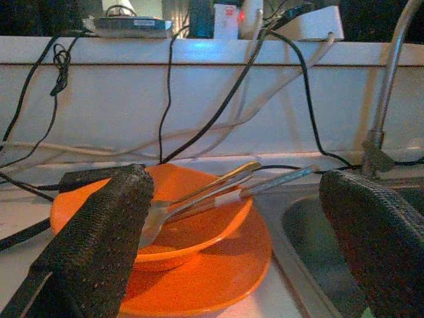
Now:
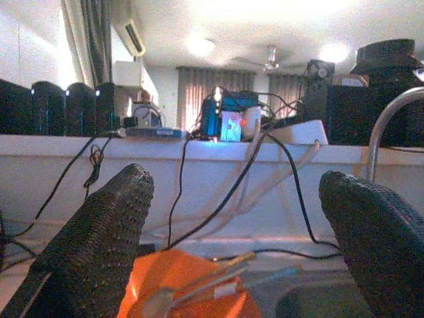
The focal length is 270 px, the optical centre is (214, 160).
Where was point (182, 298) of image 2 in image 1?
[178, 210]
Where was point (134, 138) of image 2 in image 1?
[106, 36]
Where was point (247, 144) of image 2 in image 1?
[246, 41]
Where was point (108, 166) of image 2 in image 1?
[79, 74]
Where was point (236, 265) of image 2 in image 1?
[239, 176]
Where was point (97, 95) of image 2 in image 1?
out of view
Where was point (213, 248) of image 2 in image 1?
[210, 166]
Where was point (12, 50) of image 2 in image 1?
out of view
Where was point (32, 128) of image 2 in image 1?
out of view
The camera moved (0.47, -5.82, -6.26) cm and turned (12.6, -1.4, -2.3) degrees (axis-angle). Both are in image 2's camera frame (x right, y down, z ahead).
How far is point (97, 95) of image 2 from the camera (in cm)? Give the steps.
In image 1: out of view, so can't triangulate
Depth by eye ≈ 53.1 cm
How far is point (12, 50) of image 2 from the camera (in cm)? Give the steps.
In image 1: out of view, so can't triangulate
Depth by eye ≈ 78.9 cm
